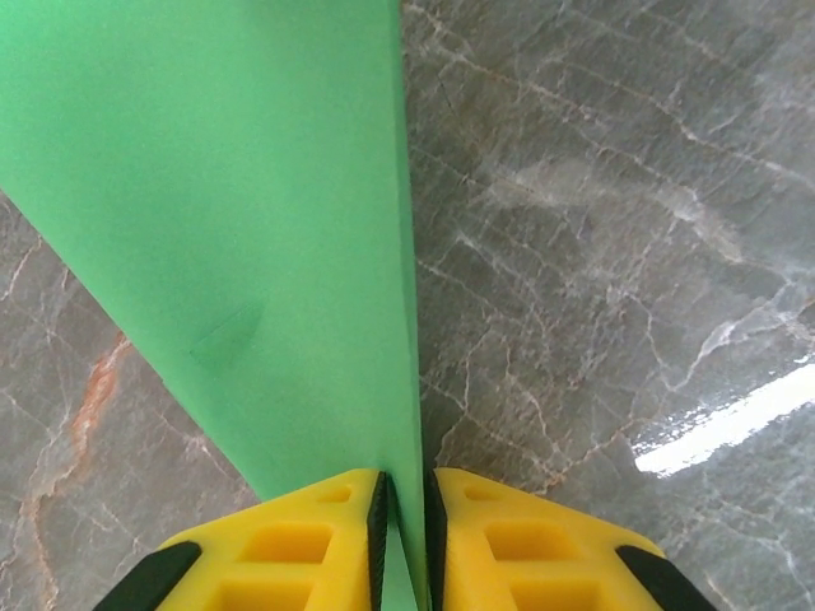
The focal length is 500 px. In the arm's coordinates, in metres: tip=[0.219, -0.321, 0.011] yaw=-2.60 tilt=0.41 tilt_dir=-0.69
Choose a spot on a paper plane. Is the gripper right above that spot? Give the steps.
Paper plane: at (255, 191)
Spot straight below the gripper: (407, 492)
Error right in the image ~ -0.026 m
Error up in the image ~ 0.055 m
Image right, in the arm's axes = (cos(yaw), sin(yaw)) = (cos(-2.60), sin(-2.60)) = (-0.857, -0.516)
Image up, in the arm's axes = (-sin(yaw), cos(yaw)) = (0.516, -0.857)
Move = error right * image right + error up * image up = -0.026 * (-0.857, -0.516) + 0.055 * (0.516, -0.857) = (0.051, -0.034) m
New position = tip + move = (0.219, -0.321) + (0.051, -0.034) = (0.270, -0.355) m
Distance to move = sqrt(0.051**2 + (-0.034)**2) = 0.061 m
Lined up (within 0.02 m)? 0.061 >= 0.02, so no
